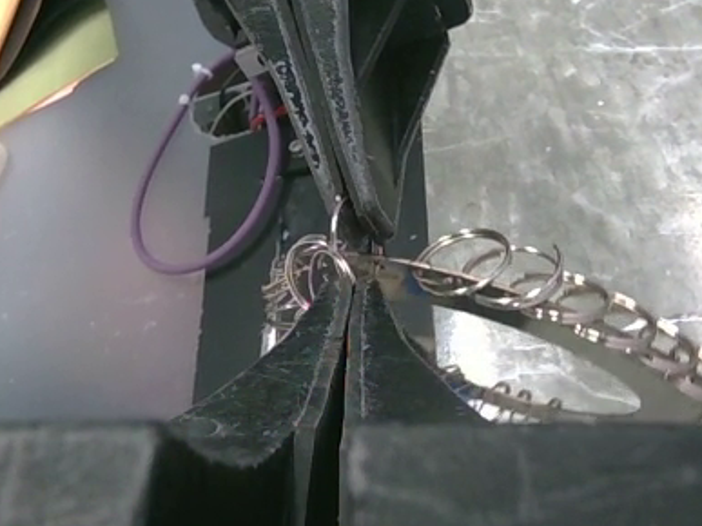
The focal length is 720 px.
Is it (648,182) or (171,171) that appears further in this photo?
(171,171)

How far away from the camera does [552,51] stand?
1.534ft

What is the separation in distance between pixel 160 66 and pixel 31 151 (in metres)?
0.141

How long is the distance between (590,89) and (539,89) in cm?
3.3

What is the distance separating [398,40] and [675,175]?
0.849ft

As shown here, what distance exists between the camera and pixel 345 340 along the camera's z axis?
10.8cm

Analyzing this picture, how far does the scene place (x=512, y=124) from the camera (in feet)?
1.491

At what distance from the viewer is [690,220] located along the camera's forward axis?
1.248 feet

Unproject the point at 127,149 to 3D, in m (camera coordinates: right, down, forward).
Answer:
(-0.183, -0.094, 0.588)

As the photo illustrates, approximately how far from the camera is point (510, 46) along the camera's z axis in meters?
0.485

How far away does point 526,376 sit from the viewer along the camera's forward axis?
0.380 meters

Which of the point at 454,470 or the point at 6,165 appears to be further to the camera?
the point at 6,165

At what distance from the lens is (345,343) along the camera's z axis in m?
0.107

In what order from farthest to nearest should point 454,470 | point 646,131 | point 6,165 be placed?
1. point 6,165
2. point 646,131
3. point 454,470

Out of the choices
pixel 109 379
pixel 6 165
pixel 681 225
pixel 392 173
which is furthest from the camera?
pixel 6 165

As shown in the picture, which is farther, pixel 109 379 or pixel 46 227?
pixel 46 227

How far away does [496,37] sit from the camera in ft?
1.620

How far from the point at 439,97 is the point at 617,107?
0.121 m

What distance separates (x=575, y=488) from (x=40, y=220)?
0.620m

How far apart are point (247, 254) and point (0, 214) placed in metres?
0.267

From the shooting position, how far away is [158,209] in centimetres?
54.0

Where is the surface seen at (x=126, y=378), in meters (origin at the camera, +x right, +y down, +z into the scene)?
(-0.148, 0.075, 0.482)

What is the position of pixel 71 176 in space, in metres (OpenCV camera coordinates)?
(-0.234, -0.073, 0.603)
